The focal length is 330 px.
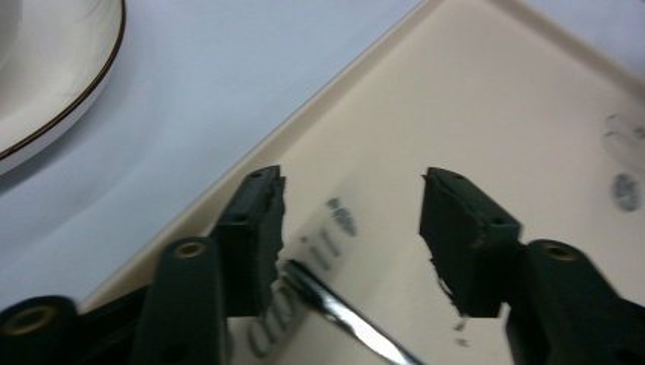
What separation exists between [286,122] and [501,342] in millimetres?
137

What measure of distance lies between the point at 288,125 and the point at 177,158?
0.172 feet

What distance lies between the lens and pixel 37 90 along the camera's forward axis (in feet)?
0.433

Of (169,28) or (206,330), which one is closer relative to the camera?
(206,330)

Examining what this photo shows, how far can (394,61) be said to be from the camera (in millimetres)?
213

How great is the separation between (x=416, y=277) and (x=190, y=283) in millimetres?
111

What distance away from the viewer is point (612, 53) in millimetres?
296

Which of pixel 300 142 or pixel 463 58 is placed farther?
pixel 463 58

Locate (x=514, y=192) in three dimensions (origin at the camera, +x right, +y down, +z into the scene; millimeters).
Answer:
(109, 5, 186)

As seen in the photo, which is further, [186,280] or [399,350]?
[399,350]

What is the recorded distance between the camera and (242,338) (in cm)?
11.9

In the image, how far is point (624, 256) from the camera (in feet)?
0.604

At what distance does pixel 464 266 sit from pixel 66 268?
0.437 feet

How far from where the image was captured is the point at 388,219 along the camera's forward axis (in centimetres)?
15.8

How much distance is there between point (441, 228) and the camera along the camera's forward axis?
0.301ft

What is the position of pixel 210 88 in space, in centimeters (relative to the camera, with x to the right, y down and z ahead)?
(-5.8, -4.9, 17.1)

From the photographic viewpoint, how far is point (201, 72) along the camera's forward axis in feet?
0.574

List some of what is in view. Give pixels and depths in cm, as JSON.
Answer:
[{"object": "spoon", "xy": [343, 315], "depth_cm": 13.2}]
